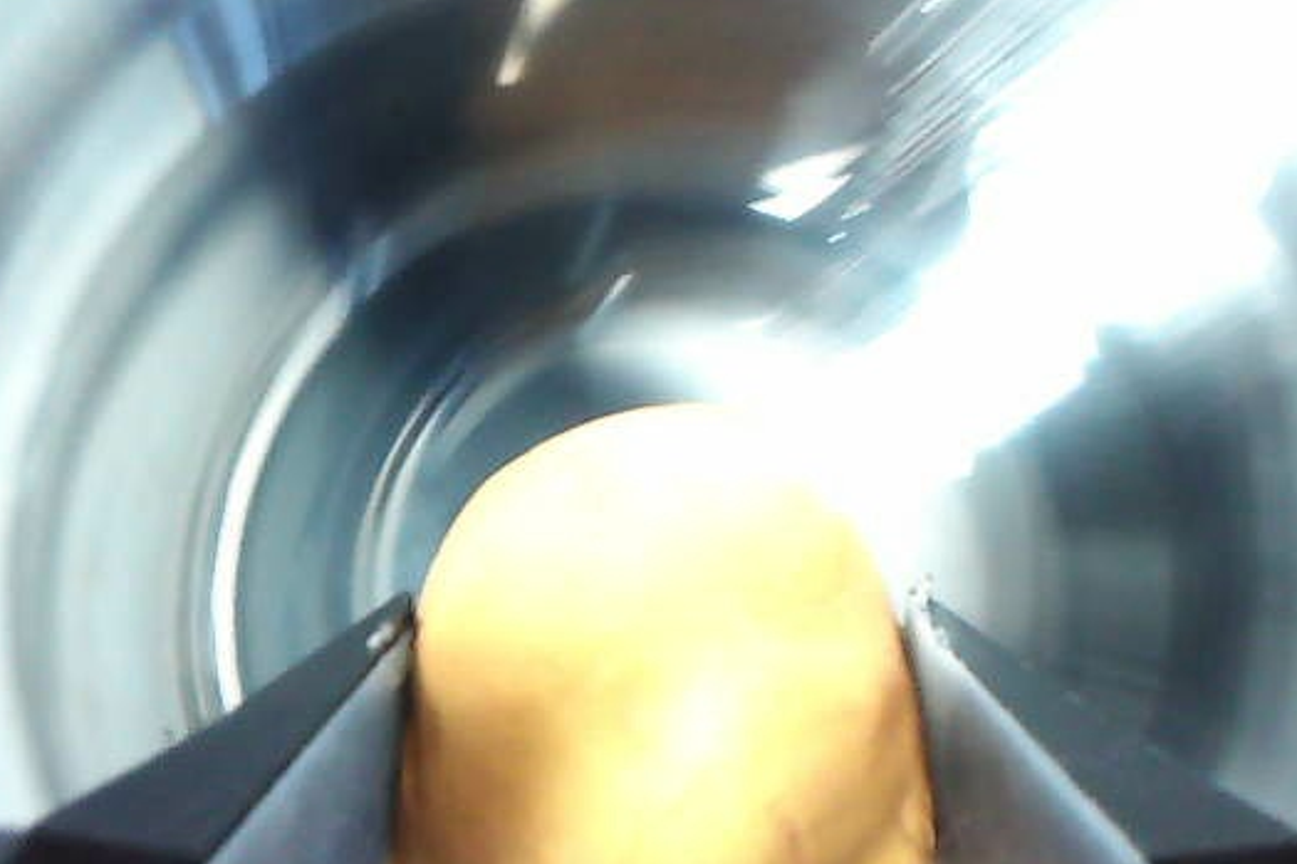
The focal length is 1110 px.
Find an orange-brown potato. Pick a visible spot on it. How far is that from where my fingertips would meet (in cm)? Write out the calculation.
Where the fingertips would meet: at (662, 625), depth ≈ 13.4 cm
Orange-brown potato: at (669, 709), depth ≈ 10.2 cm
Forward = object depth - fingertip depth = 10.2 - 13.4 = -3.2 cm
Right of the fingertips ≈ 0.1 cm
Down from the fingertips ≈ 0.1 cm
Straight-line distance = √(forward² + right² + down²) = √((-3.2)² + 0.1² + 0.1²) = 3.2 cm
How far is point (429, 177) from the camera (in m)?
0.235
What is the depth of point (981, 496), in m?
0.248
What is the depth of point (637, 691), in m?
0.103
